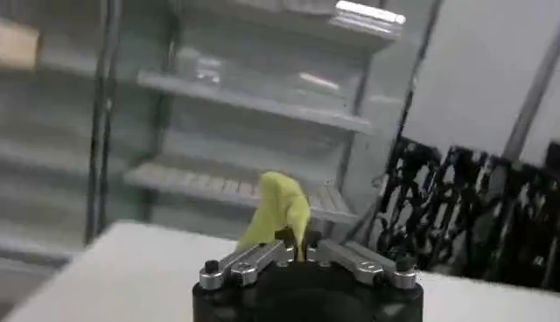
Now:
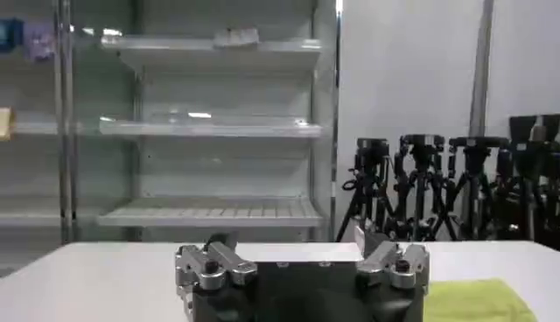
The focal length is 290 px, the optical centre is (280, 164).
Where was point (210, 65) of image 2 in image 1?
[265, 23]
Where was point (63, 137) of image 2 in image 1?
[100, 81]
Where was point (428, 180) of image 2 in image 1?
[461, 193]
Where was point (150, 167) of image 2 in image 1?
[178, 124]
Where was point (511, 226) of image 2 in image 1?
[537, 257]
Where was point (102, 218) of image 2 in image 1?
[128, 174]
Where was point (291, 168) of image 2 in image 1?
[324, 153]
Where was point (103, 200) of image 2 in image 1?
[129, 154]
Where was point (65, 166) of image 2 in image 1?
[99, 115]
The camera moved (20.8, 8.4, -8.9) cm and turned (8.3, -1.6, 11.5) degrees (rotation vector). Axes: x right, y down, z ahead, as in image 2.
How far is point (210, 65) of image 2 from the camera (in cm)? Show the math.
In image 1: (265, 23)
Lens distortion: small
Without the rotation = (265, 23) rotated by (-8.3, 1.6, -11.5) degrees = (252, 76)
Disparity in x = 252 - 210 = 42 px
Pixels from centre = 252 - 280 = -28 px
Depth = (focal length · move right - pixels from centre · move ahead) / disparity = (290 · 20.8 - (-28) · (-8.9)) / 42 = (6032 - 249.2) / 42 = 5782.8 / 42 = 137.7 cm
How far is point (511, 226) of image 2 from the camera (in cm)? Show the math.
In image 1: (537, 257)
Lens distortion: small
Without the rotation = (537, 257) rotated by (-8.3, 1.6, -11.5) degrees = (583, 249)
Disparity in x = 583 - 511 = 72 px
Pixels from centre = 583 - 280 = 303 px
Depth = (focal length · move right - pixels from centre · move ahead) / disparity = (290 · 20.8 - 303 · (-8.9)) / 72 = (6032 - (-2696.7)) / 72 = 8728.7 / 72 = 121.2 cm
